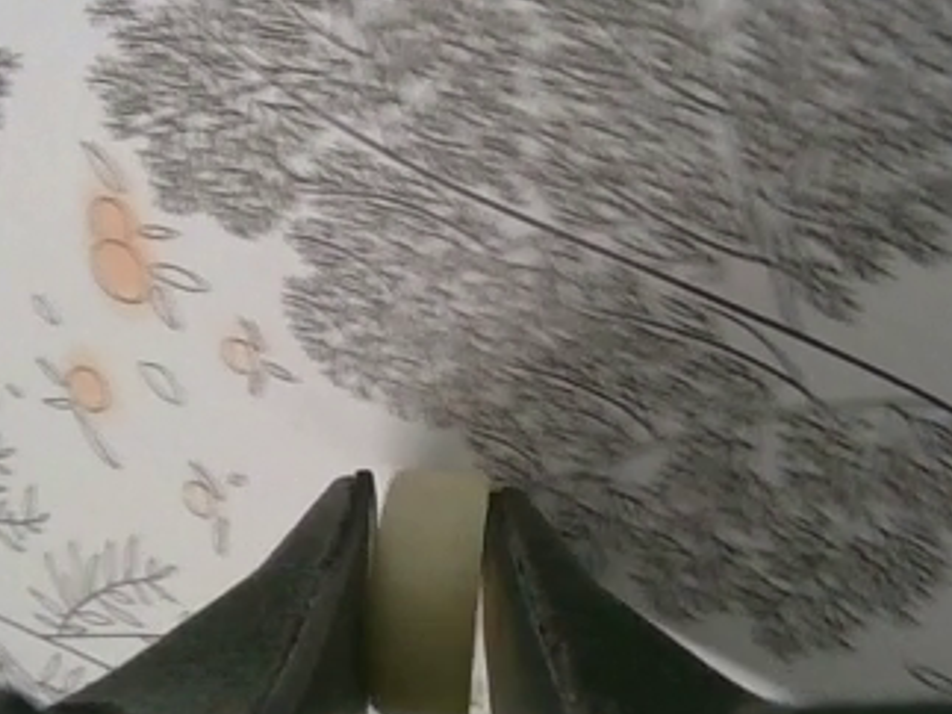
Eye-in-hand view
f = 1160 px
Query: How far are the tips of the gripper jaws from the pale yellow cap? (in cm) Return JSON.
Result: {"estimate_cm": 1.8}
